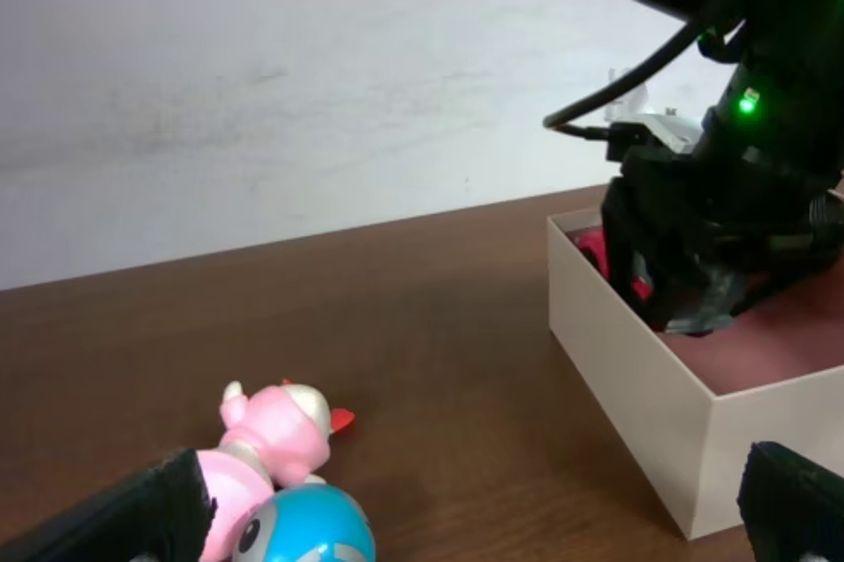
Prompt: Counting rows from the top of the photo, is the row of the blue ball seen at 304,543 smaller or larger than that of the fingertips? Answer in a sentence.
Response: The row number is larger for the blue ball seen at 304,543.

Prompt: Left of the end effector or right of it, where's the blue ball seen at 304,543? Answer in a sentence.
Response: In this image, the blue ball seen at 304,543 sits on the gripper's left.

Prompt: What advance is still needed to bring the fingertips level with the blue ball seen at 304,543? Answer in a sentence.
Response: To be level with the blue ball seen at 304,543, the gripper must still advance 0.080m.

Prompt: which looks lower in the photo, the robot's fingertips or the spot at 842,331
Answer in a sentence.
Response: The robot's fingertips are lower in the photo.

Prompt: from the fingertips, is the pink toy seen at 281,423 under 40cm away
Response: Yes

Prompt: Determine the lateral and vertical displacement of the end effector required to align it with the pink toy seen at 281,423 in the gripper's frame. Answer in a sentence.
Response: To center the pink toy seen at 281,423 on the tool axis, the gripper moves 0.108m to the left and 0.133m down.

